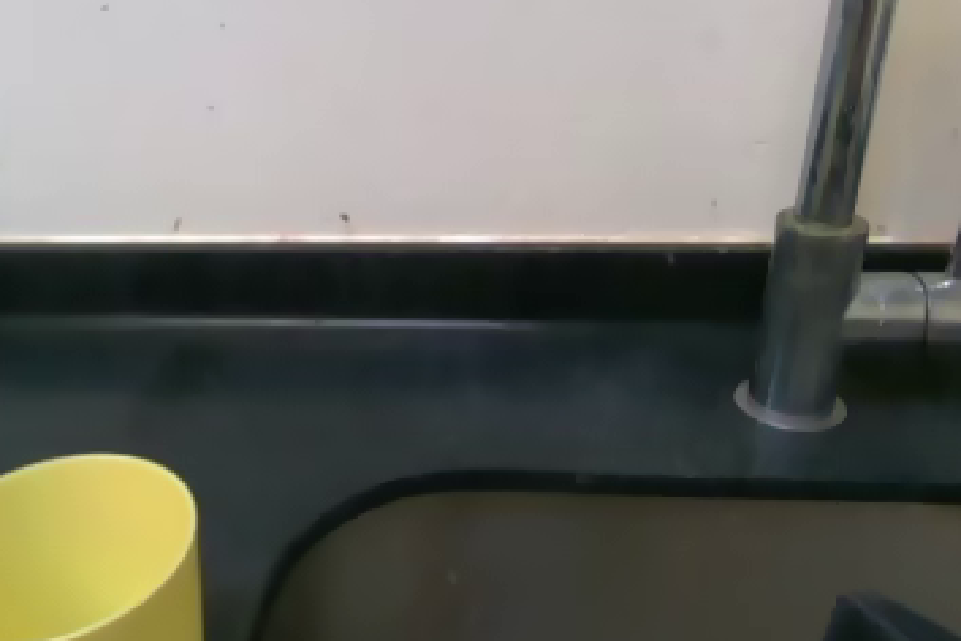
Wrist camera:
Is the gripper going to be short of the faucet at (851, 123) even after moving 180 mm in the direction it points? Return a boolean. True
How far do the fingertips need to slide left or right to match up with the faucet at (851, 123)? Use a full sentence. The horizontal offset in the image from the tool tip to the faucet at (851, 123) is 17.4 cm to the right.
